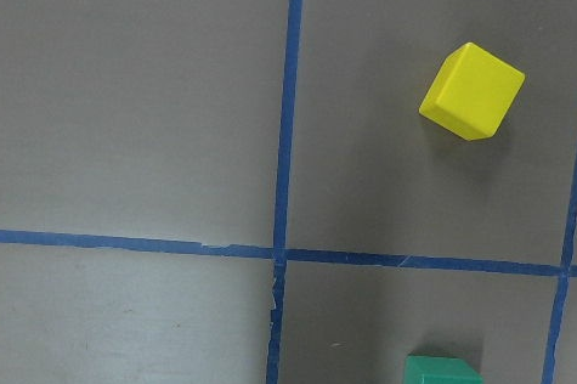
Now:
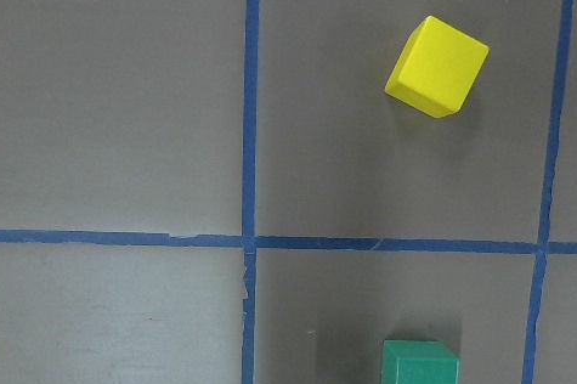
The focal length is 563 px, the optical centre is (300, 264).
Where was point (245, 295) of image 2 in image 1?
[274, 306]
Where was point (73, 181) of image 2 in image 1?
[110, 187]
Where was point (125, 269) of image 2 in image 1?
[157, 275]
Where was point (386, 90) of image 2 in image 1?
[421, 111]
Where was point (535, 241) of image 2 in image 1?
[558, 264]
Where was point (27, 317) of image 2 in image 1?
[57, 319]
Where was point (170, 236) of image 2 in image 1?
[203, 245]
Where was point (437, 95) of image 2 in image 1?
[473, 119]
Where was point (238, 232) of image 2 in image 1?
[269, 244]
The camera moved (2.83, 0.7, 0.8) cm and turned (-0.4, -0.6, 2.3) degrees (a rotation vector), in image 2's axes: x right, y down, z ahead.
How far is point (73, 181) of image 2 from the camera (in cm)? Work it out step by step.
Same point in image 1: (110, 187)
Lens distortion: small
Without the rotation = (110, 187) rotated by (0.4, 0.6, -2.3) degrees = (113, 191)
Disparity in x = 113 - 73 = 40 px
Pixels from centre = 113 - 300 = -187 px
Depth = (focal length * move right - pixels from centre * move ahead) / disparity = (563 * 2.83 - (-187) * 0.8) / 40 = (1593.29 - (-149.6)) / 40 = 1742.89 / 40 = 43.6 cm
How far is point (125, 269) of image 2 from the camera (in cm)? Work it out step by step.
Same point in image 1: (157, 275)
Lens distortion: small
Without the rotation = (157, 275) rotated by (0.4, 0.6, -2.3) degrees = (164, 277)
Disparity in x = 164 - 125 = 39 px
Pixels from centre = 164 - 300 = -136 px
Depth = (focal length * move right - pixels from centre * move ahead) / disparity = (563 * 2.83 - (-136) * 0.8) / 39 = (1593.29 - (-108.8)) / 39 = 1702.09 / 39 = 43.6 cm
